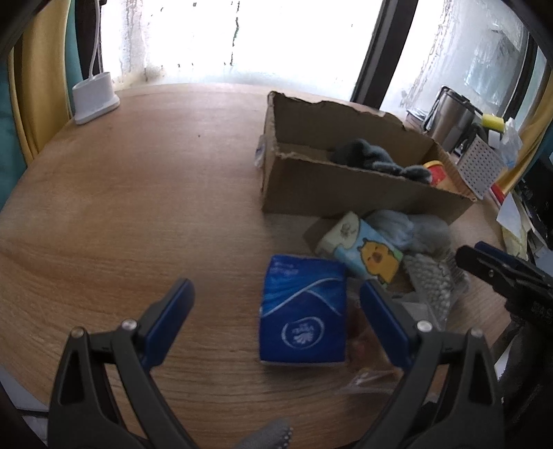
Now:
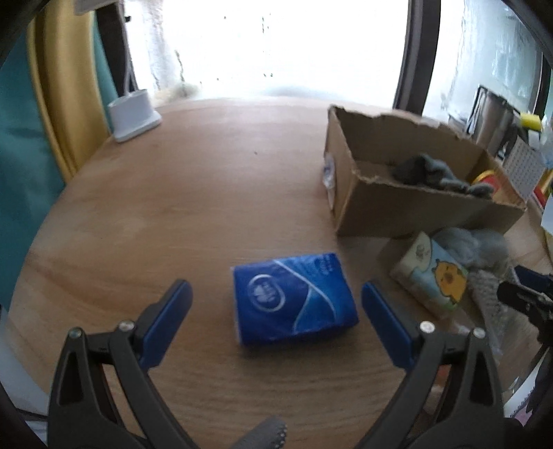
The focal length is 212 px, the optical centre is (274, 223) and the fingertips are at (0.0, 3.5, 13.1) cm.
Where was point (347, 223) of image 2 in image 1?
[272, 200]
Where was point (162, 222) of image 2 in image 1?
[106, 199]
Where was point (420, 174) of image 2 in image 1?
[357, 159]
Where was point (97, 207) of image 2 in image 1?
[52, 187]
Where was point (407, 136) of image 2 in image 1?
[348, 123]
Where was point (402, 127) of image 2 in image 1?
[343, 114]
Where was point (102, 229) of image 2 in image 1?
[54, 207]
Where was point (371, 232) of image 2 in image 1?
[299, 211]
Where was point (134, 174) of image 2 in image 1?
[89, 155]
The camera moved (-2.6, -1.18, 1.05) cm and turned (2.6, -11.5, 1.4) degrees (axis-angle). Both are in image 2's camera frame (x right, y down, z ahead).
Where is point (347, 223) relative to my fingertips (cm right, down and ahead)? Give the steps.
Match in image 1: (272, 200)
Lens distortion: too large to triangulate
Depth ≈ 15.9 cm
Right of the camera ≈ 5.7 cm
Down from the camera ≈ 0.0 cm
Offset = (right, down, depth) - fingertips = (5.7, 0.0, 15.9) - (0.0, 3.5, 13.1) = (5.7, -3.5, 2.8) cm
Would the fingertips close on that exact spot? no
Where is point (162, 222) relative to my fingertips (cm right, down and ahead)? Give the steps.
Match in image 1: (106, 199)
Lens distortion: too large to triangulate
Depth ≈ 18.5 cm
Right of the camera ≈ -10.9 cm
Down from the camera ≈ -0.1 cm
Offset = (right, down, depth) - fingertips = (-10.9, -0.1, 18.5) - (0.0, 3.5, 13.1) = (-10.9, -3.6, 5.4) cm
Would the fingertips close on that exact spot? no
